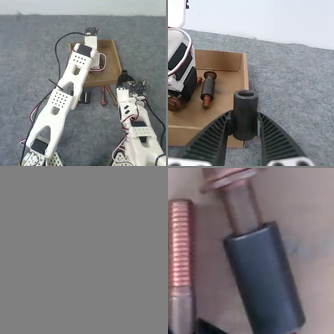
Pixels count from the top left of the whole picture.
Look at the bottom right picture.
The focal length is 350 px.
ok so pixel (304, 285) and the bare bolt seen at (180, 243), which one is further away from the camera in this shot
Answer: My answer is pixel (304, 285).
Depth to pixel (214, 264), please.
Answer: Roughly 9.9 cm.
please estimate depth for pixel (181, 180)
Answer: The camera is 9.3 cm from pixel (181, 180).
